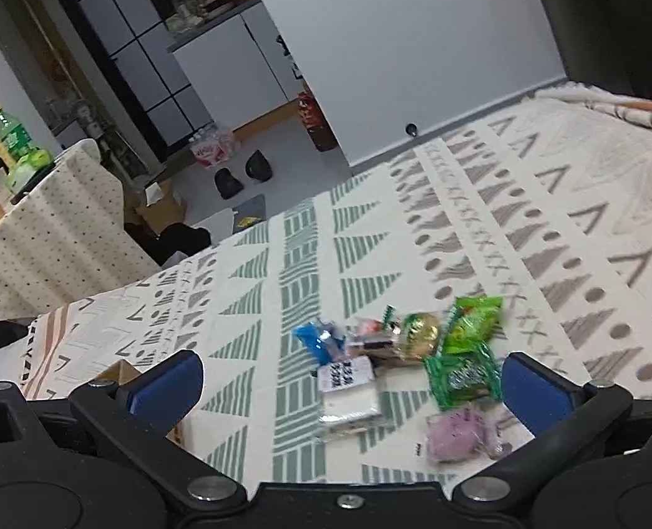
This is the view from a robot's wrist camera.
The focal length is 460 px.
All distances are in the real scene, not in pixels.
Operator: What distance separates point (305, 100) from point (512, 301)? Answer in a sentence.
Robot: The actual distance between point (305, 100) and point (512, 301) is close to 1.7m.
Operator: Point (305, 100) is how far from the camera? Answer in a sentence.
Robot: The distance between the lens and point (305, 100) is 1.9m.
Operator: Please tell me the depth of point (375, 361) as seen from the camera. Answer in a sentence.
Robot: In camera coordinates, point (375, 361) has a depth of 0.4m.
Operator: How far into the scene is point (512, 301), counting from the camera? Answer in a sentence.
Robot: Relative to the camera, point (512, 301) sits at a depth of 0.4m.
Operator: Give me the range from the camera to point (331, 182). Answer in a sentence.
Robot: The camera sees point (331, 182) at a depth of 1.8m.
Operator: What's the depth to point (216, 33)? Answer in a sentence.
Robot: Seen from the camera, point (216, 33) lies at a depth of 2.4m.
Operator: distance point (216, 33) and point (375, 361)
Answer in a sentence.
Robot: The actual distance between point (216, 33) and point (375, 361) is close to 2.5m.
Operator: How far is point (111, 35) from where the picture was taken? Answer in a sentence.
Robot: Point (111, 35) appears at a camera distance of 2.8m.
